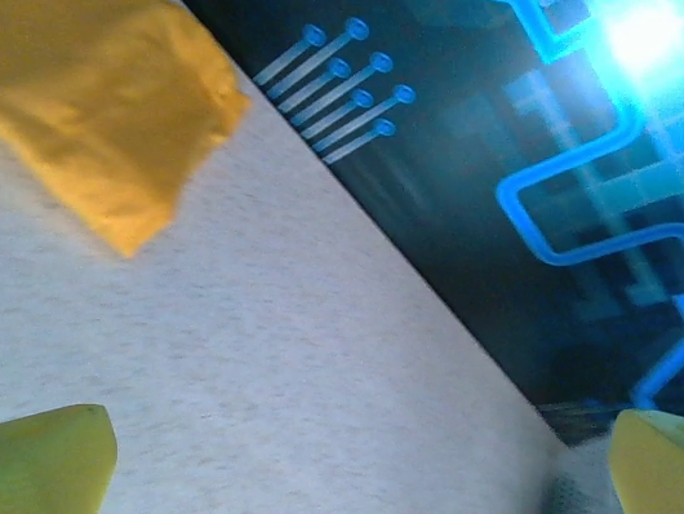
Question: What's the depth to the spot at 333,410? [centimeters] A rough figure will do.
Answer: 47cm

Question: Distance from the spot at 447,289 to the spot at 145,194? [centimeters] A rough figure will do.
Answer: 41cm

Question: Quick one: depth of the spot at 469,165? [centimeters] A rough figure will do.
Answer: 51cm

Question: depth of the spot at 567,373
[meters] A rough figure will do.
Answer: 0.67m

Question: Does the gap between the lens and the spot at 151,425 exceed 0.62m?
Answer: no

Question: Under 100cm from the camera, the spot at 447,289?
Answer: yes

